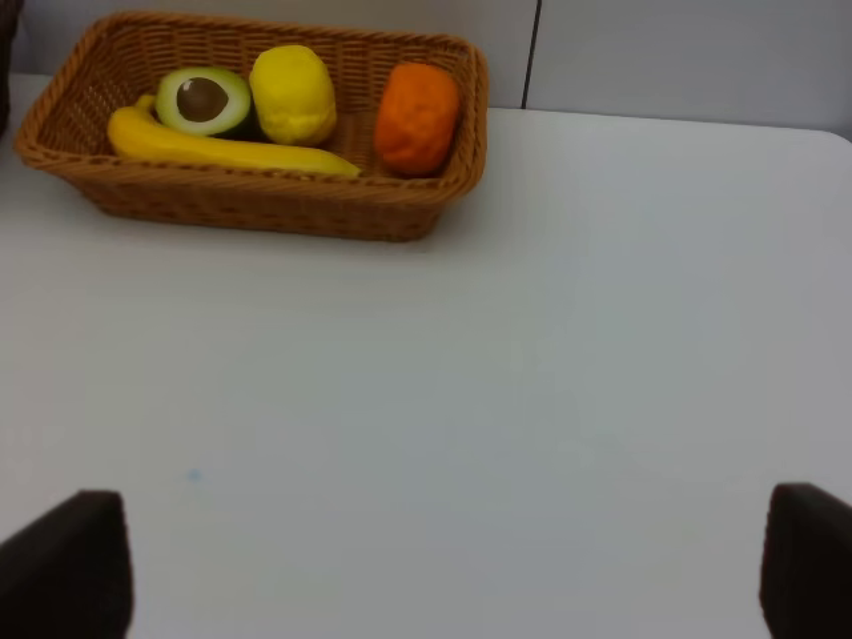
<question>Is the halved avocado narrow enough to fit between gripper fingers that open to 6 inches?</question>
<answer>yes</answer>
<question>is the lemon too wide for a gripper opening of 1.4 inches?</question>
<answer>yes</answer>
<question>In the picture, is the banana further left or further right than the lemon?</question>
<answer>left</answer>
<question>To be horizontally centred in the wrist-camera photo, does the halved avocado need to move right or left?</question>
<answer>right</answer>
